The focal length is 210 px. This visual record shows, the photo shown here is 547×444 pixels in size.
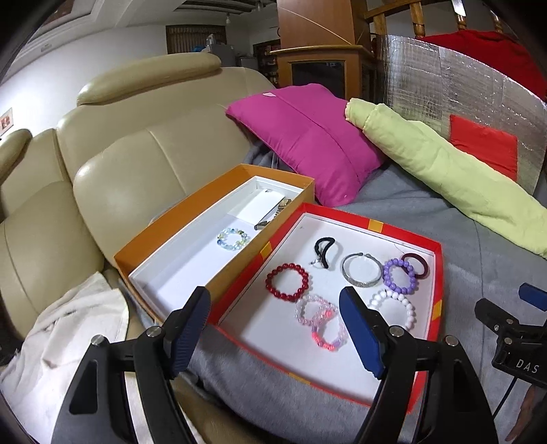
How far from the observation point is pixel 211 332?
253 millimetres

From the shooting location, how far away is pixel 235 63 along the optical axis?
10.542ft

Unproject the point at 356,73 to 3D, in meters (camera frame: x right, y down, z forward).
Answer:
(0.348, -0.670, 0.631)

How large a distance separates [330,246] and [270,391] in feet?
0.719

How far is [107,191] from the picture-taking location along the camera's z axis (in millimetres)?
342

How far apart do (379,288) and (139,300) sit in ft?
1.073

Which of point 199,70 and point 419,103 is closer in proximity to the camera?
point 199,70

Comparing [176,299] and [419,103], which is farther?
[419,103]

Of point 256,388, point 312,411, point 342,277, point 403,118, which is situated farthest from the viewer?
point 403,118

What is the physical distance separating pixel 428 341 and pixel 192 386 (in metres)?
0.289

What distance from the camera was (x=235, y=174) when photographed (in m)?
0.477

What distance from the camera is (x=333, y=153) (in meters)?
0.423

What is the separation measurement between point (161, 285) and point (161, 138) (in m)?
0.336

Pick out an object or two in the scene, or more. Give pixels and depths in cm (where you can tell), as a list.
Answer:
- red tray [439,273]: 23.1 cm
- silver bangle [361,273]
- pale bead bracelet [232,238]
- magenta cushion [308,137]: 42.7 cm
- lime-green rolled cloth [444,171]: 35.4 cm
- silver foil panel [462,85]

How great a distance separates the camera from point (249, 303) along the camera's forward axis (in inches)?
10.89

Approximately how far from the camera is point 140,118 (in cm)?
39.8

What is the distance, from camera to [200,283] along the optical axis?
1.001ft

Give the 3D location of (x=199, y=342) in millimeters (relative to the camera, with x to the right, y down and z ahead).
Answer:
(-100, 147, 246)
